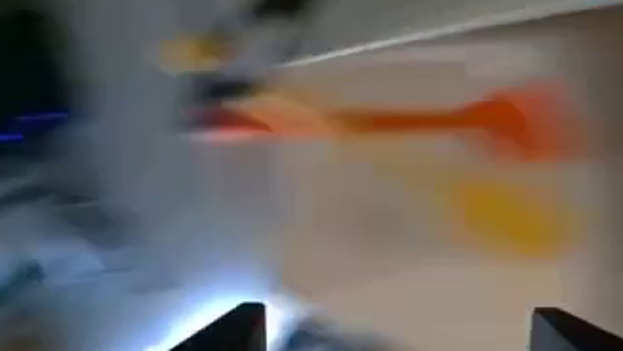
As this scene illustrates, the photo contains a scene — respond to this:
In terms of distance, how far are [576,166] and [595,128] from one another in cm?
2.1

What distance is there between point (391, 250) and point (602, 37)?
187 mm

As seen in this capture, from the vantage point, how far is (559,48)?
0.838ft

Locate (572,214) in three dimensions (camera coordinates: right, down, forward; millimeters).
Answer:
(123, 18, 283)

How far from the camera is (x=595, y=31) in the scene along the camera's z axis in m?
0.24

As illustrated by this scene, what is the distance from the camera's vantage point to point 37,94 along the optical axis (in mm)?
2603

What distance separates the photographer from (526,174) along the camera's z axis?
0.29 m

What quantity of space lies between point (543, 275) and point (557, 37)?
125 millimetres

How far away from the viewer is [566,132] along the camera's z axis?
268 mm

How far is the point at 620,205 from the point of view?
10.52 inches

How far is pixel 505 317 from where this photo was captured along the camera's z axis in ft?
1.14

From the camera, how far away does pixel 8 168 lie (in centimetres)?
269.3

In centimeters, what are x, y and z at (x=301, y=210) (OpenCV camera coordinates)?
(-0.5, 2.2, 37.0)

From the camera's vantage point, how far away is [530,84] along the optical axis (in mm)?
270

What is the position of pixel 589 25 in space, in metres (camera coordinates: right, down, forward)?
(0.110, -0.059, 0.243)
